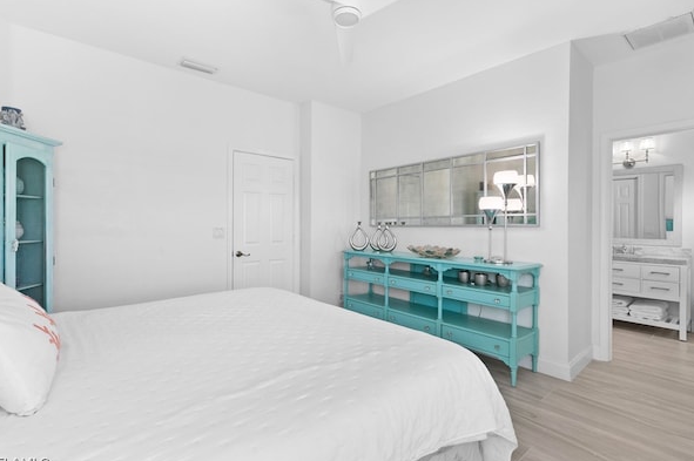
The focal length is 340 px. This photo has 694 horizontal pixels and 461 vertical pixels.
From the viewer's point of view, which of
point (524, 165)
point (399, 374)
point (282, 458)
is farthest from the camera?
point (524, 165)

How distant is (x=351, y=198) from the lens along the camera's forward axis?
4.56 m

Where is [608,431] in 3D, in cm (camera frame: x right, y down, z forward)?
(157, 121, 209)

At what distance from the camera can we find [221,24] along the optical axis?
251 centimetres

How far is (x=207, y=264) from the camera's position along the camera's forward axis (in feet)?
11.6

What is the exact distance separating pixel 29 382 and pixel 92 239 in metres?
2.27

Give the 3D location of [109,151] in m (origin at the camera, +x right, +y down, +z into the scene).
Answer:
(-2.06, -0.68, 2.95)

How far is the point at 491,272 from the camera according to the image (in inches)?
120

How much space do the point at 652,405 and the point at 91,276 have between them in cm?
434

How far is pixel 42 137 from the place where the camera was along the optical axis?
2.35 meters

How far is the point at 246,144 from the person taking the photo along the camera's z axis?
12.5ft

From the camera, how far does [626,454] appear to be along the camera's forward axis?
6.17ft

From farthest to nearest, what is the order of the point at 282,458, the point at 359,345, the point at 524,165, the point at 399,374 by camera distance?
the point at 524,165 > the point at 359,345 > the point at 399,374 > the point at 282,458

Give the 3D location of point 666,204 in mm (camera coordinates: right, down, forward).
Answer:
(3954, -322, 4287)

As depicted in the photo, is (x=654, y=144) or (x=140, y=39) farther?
(x=654, y=144)

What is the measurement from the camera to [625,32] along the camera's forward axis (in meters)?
2.61

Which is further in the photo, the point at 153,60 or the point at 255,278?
the point at 255,278

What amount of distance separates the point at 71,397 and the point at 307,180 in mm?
3301

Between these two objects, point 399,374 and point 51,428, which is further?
point 399,374

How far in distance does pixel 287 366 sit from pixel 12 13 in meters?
3.20

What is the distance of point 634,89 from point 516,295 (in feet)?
6.88

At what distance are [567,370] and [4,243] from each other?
4082mm

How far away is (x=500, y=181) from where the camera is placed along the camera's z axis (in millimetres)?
2946
